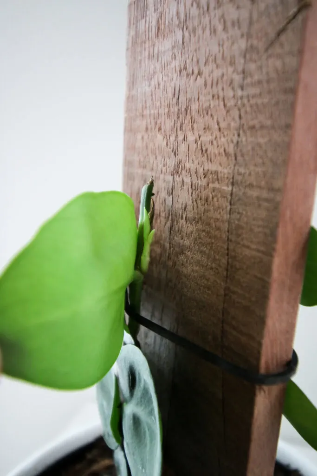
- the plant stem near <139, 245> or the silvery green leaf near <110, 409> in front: The plant stem
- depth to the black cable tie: 9 in
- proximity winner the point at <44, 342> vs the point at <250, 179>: The point at <44, 342>
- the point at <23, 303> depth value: 7 in
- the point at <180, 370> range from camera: 11 in
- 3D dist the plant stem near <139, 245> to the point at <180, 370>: 3 in
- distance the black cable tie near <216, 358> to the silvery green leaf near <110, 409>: 3 in
